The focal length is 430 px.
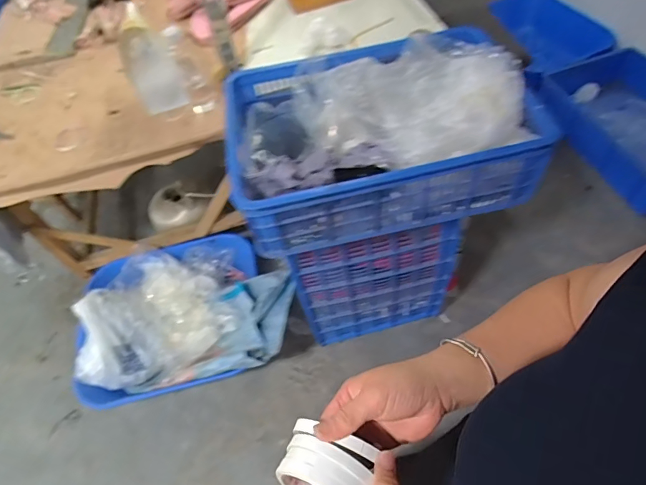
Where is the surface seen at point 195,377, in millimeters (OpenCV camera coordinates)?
(-353, 373, 1191)

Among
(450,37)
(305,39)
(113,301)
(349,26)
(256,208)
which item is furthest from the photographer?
(113,301)

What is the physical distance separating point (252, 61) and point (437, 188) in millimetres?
644

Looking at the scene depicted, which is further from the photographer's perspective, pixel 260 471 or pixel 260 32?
pixel 260 471

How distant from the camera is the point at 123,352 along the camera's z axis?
1277 millimetres

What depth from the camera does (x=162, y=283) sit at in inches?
54.57

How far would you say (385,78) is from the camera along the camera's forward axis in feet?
2.698

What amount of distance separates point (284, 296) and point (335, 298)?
16.4cm

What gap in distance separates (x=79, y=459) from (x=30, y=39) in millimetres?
1228

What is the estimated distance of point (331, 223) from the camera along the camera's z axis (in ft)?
2.704

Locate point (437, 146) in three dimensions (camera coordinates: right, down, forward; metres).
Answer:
(0.199, -0.167, 0.737)

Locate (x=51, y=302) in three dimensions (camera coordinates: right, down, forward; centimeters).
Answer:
(-100.1, 22.1, 156.6)

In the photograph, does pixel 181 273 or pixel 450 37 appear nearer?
pixel 450 37

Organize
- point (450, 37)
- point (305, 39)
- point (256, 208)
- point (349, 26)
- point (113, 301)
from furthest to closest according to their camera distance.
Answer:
1. point (113, 301)
2. point (349, 26)
3. point (305, 39)
4. point (450, 37)
5. point (256, 208)

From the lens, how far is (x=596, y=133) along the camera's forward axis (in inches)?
63.23

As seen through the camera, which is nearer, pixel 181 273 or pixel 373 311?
pixel 373 311

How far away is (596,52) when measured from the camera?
1.678 m

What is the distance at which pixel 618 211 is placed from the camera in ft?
4.796

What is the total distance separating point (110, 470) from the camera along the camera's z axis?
4.024ft

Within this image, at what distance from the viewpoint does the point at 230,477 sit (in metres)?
1.212

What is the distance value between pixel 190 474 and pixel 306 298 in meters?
0.616

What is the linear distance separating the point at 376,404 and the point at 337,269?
26.34 inches

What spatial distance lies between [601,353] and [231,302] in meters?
1.170
